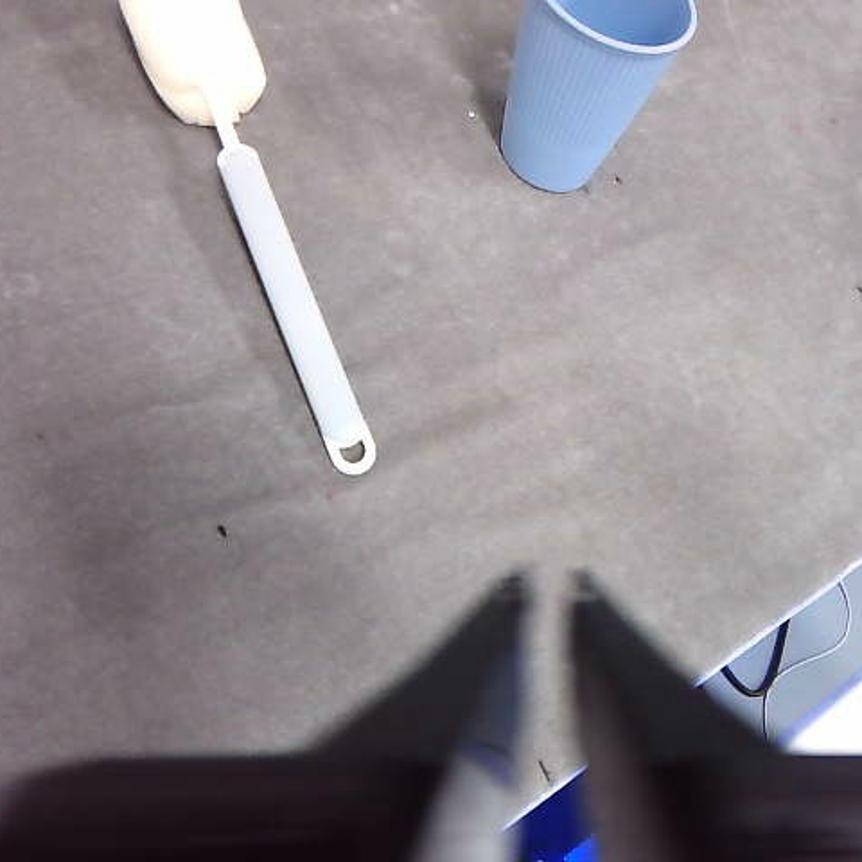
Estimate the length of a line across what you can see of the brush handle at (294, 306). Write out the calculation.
Real size: about 16.8 cm
Edge pixels: (231, 147), (361, 473)
Apparent size = sqrt((361 - 231)^2 + (473 - 147)^2) = 351 px
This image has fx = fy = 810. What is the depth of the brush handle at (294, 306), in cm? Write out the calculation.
Depth = focal length * real size / apparent size = 810 * 16.8 / 351 = 38.8 cm
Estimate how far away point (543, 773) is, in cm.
32.5
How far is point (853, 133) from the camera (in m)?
0.581
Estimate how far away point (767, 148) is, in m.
0.545
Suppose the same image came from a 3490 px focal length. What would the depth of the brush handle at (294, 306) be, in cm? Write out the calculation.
Depth = focal length * real size / apparent size = 3490 * 16.8 / 351 = 167.0 cm
